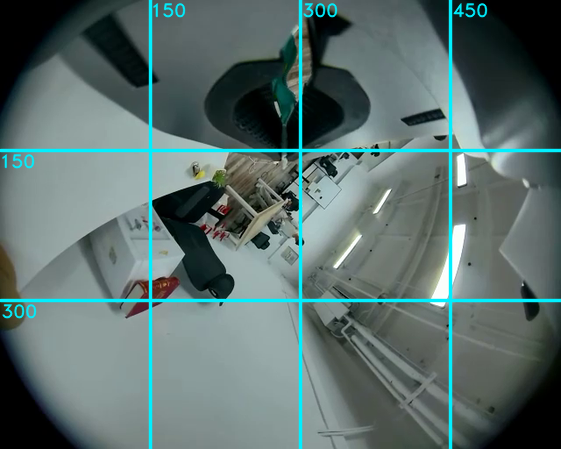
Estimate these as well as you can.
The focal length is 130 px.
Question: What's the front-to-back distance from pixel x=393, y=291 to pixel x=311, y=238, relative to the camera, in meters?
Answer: 3.00 meters

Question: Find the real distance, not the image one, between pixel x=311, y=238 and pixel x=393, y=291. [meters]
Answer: 3.29 meters

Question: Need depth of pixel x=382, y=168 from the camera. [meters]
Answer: 4.74 meters

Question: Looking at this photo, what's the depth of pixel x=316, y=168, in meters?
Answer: 5.26 meters

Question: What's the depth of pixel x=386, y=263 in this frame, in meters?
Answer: 2.76 meters

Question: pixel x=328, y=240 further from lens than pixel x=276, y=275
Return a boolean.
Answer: True

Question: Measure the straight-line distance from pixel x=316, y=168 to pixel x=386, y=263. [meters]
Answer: 4.33 meters

